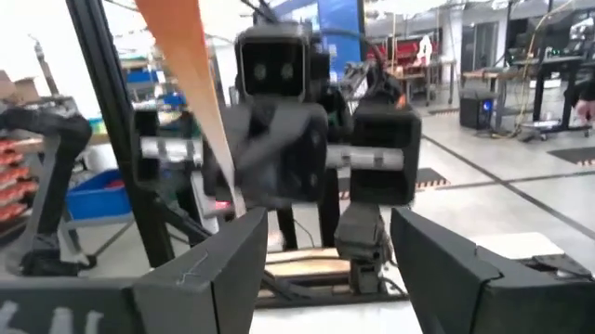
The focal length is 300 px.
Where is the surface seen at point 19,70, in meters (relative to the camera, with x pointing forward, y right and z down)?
(3.352, -3.165, -1.106)

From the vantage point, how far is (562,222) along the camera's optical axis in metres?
2.186

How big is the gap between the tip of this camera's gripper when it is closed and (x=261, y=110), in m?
0.099

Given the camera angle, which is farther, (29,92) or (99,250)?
(29,92)

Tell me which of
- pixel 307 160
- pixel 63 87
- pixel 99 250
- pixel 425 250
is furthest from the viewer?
pixel 63 87

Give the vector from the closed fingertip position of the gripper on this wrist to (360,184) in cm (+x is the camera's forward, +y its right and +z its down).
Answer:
(9.3, 2.8, -0.9)

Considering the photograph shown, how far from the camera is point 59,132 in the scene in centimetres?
58.2

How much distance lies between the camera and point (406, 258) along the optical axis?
97 millimetres

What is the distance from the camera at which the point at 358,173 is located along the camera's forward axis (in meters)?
0.199

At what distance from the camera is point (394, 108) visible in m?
0.195

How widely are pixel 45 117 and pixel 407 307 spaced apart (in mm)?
770

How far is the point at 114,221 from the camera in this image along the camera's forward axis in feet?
7.027

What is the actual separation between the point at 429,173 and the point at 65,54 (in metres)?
4.531

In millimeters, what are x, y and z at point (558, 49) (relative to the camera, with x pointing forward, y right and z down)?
(3964, 3370, -1592)

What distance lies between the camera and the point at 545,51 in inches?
157.64

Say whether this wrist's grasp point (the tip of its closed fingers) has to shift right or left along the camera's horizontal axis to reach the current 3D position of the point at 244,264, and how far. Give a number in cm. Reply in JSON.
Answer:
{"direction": "left", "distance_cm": 2.5}

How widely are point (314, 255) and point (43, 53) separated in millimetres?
4399

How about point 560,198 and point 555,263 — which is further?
point 560,198

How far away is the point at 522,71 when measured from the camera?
4290 mm

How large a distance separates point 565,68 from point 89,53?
5.264m

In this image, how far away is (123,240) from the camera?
8.581 ft

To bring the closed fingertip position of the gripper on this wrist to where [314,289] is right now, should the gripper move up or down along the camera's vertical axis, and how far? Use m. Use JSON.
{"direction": "down", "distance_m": 0.208}

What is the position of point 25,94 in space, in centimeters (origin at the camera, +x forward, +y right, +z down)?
(311.8, -287.9, -78.8)

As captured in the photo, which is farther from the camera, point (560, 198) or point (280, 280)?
point (560, 198)

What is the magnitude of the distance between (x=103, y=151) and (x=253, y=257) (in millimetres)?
3963

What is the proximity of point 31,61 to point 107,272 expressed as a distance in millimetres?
2847

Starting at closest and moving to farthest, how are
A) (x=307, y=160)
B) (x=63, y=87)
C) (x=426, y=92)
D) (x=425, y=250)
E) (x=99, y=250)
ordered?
(x=425, y=250) → (x=307, y=160) → (x=99, y=250) → (x=63, y=87) → (x=426, y=92)
